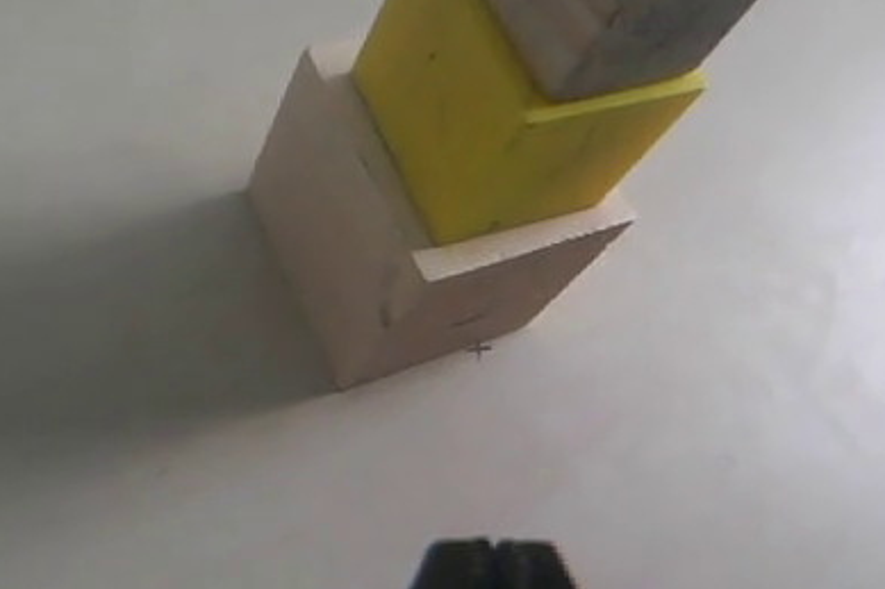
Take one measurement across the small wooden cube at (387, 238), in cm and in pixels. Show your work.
Real span ≈ 10.5 cm
Edge pixels: (257, 165), (531, 319)
Apparent span = √((531 − 257)² + (319 − 165)²) = 314 px
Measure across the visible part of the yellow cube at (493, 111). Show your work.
Real span ≈ 8.0 cm
Edge pixels: (369, 34), (612, 185)
Apparent span = √((612 − 369)² + (185 − 34)²) = 286 px
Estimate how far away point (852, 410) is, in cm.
45.7
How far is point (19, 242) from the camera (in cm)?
34.5
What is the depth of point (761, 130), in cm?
50.7
